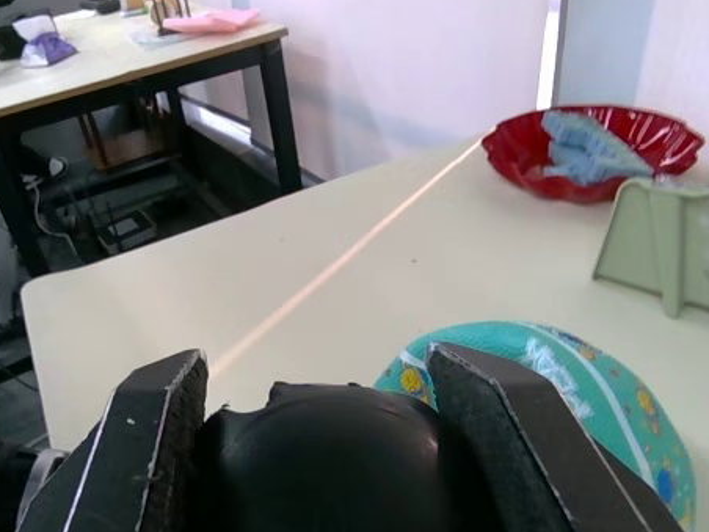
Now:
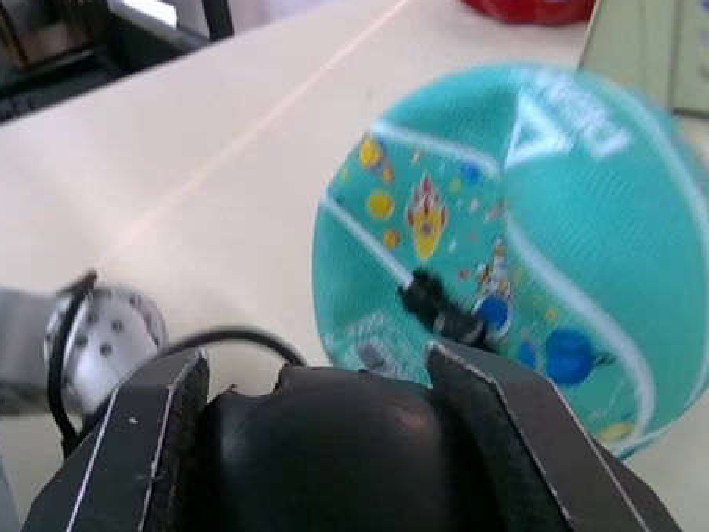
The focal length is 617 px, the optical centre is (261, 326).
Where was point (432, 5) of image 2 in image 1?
[475, 173]
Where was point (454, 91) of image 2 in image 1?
[469, 333]
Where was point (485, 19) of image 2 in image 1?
[522, 192]
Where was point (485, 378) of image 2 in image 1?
on the gripper
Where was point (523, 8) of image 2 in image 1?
[555, 188]
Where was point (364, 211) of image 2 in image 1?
hidden
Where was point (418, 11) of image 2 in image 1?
[462, 178]
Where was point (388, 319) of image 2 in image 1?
hidden
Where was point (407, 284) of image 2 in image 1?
hidden
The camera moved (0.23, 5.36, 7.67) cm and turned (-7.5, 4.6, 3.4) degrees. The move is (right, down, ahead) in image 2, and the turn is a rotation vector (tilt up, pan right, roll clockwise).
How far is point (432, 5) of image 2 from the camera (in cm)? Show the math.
Match in image 1: (475, 173)
Lens distortion: small
Without the rotation = (475, 173) rotated by (7.5, -4.6, -3.4) degrees = (417, 77)
Parallax in y = 77 − 5 = 72 px
Pixels from centre = 77 − 326 = -249 px
Depth = (focal length × move down − pixels from centre × move ahead) / parallax = (617 × 5.36 − (-249) × 7.67) / 72 = (3307.12 − (-1909.83)) / 72 = 5216.95 / 72 = 72.5 cm
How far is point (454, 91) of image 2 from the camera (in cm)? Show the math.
Match in image 1: (469, 333)
Lens distortion: small
Without the rotation = (469, 333) rotated by (7.5, -4.6, -3.4) degrees = (414, 242)
Parallax in y = 242 − 91 = 151 px
Pixels from centre = 242 − 326 = -84 px
Depth = (focal length × move down − pixels from centre × move ahead) / parallax = (617 × 5.36 − (-84) × 7.67) / 151 = (3307.12 − (-644.28)) / 151 = 3951.4 / 151 = 26.2 cm
